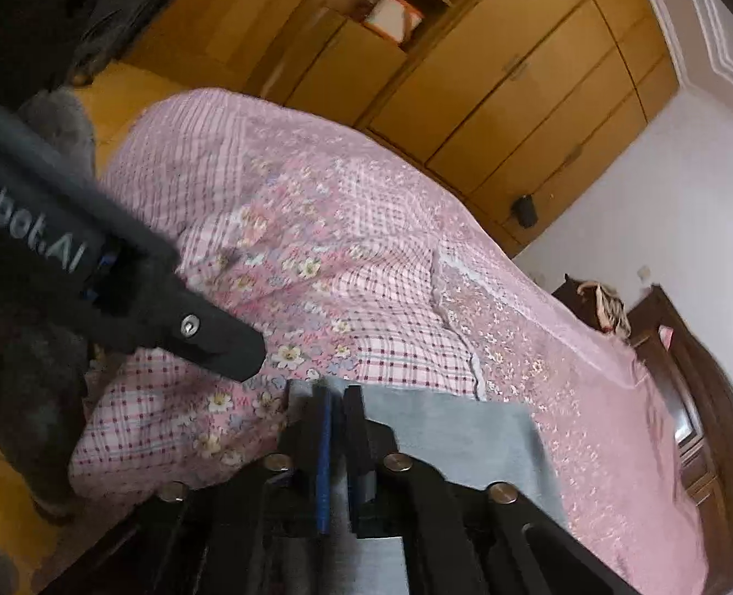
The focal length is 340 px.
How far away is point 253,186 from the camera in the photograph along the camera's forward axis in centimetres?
19.4

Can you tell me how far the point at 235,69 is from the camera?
54.20 inches

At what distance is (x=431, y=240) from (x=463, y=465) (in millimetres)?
192

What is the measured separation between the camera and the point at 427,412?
0.150 meters

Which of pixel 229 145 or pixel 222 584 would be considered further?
pixel 229 145

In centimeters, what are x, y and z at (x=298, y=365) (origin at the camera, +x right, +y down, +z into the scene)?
(-2.8, 2.8, 13.6)

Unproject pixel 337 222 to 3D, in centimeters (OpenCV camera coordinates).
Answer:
(-1.8, -4.8, 21.2)

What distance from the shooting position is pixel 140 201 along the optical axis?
0.626 feet

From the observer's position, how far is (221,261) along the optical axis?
0.160m

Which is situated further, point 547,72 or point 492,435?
point 547,72

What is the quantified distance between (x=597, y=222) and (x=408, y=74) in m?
1.735

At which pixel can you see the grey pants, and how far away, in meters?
(454,434), 0.149 meters

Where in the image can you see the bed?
[587, 389]

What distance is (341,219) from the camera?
216mm

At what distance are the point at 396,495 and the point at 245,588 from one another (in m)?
0.046

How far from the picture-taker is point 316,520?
2.57 inches

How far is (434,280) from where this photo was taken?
24.9 centimetres

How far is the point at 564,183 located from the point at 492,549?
2596 millimetres

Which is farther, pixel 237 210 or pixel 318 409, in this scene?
pixel 237 210
